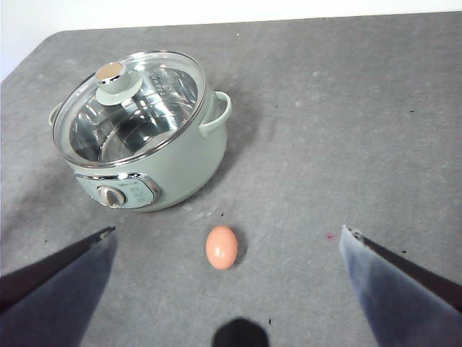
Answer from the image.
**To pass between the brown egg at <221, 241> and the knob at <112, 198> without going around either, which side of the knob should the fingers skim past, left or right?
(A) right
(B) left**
A

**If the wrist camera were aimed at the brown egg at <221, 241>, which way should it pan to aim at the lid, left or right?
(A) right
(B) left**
B

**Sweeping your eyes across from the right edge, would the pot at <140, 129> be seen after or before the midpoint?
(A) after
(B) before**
A

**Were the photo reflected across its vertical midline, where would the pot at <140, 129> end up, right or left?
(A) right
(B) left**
A

